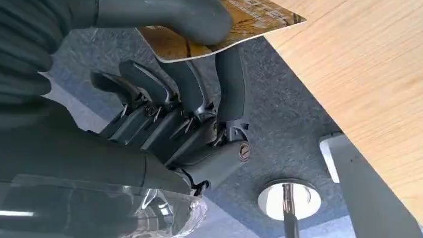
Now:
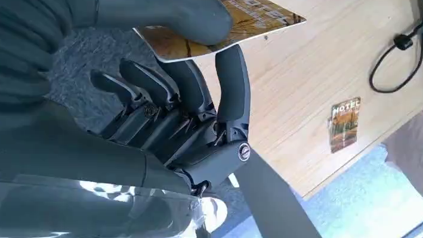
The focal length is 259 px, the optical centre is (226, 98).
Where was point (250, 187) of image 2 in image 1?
[354, 189]
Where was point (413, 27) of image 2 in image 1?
out of view
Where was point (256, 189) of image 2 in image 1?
[361, 194]
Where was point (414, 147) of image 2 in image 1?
out of view
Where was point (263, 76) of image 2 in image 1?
out of view
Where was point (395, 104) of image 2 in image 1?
out of view
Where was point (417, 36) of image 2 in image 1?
out of view
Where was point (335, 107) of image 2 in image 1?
out of view
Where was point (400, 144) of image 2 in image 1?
out of view
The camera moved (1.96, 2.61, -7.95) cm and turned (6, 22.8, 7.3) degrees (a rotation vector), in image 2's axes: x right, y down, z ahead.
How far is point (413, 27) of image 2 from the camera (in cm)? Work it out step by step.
Same point in image 1: out of view, so can't triangulate
Depth ≈ 39.3 cm
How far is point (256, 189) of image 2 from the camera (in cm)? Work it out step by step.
Same point in image 1: (361, 194)
Lens distortion: small
With the camera's turn undone = (361, 194) rotated by (-6, -22.8, -7.3) degrees = (262, 202)
Shift in y = 202 − 189 = 13 px
Pixels from centre = 202 − 98 = 104 px
Depth = (focal length × move down − pixels from centre × move ahead) ÷ shift = (259 × 2.61 − 104 × (-7.95)) ÷ 13 = (675.99 − (-826.8)) ÷ 13 = 1502.79 ÷ 13 = 115.6 cm
